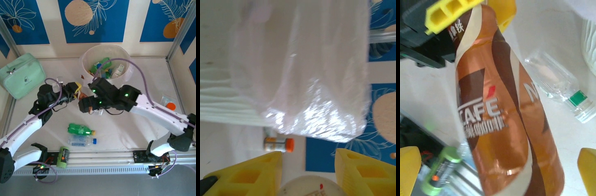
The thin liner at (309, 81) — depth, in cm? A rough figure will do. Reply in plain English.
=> I'd estimate 13 cm.
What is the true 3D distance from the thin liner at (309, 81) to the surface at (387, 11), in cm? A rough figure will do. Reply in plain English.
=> approx 69 cm
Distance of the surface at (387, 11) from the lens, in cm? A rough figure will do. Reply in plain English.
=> Depth: 62 cm.
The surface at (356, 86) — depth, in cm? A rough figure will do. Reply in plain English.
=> Around 13 cm.
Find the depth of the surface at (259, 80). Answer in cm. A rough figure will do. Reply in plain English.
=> 12 cm.
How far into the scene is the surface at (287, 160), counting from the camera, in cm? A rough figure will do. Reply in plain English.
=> Roughly 78 cm from the viewpoint.
